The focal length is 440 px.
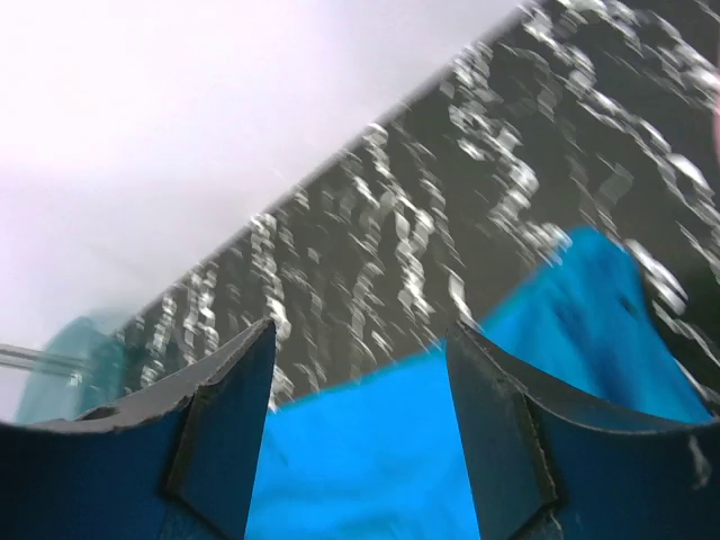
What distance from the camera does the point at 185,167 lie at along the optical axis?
568 millimetres

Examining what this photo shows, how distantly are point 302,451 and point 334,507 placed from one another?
0.224 ft

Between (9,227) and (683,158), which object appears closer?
(683,158)

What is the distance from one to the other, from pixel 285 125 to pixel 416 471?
0.423 meters

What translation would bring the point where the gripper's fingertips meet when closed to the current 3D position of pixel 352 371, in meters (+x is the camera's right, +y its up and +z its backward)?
(-0.010, -0.078, -0.296)

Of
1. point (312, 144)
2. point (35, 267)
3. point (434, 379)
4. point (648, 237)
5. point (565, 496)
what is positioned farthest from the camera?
point (35, 267)

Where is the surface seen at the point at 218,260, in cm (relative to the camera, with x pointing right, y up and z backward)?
(-22.9, 2.3, -69.1)

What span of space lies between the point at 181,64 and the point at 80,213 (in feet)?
0.882

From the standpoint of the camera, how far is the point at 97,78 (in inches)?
17.92

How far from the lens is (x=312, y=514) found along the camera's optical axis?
1.343 feet

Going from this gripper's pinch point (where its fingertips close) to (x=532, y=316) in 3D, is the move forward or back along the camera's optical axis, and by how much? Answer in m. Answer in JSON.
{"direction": "forward", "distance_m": 0.196}

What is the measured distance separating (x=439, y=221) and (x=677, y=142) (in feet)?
0.673

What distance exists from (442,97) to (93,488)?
530mm

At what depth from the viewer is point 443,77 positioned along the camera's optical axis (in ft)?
1.722

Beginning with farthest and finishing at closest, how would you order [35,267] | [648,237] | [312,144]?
1. [35,267]
2. [312,144]
3. [648,237]

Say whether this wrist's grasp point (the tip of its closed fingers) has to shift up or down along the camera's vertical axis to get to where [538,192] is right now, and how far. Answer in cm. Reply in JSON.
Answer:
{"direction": "up", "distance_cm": 9.2}

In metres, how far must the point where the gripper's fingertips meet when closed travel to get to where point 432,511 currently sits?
0.259

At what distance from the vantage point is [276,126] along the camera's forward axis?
1.806 ft

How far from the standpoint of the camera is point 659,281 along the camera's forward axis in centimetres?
30.5

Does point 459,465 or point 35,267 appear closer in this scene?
point 459,465

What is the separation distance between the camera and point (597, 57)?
40.2 centimetres

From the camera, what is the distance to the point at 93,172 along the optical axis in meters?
0.545

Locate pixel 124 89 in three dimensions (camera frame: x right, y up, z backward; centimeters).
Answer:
(-25.9, 20.0, -47.1)

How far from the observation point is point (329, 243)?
54.1cm

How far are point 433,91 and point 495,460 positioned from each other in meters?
0.506

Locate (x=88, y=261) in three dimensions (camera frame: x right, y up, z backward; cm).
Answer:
(-42.3, 2.0, -66.8)

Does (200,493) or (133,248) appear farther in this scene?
(133,248)
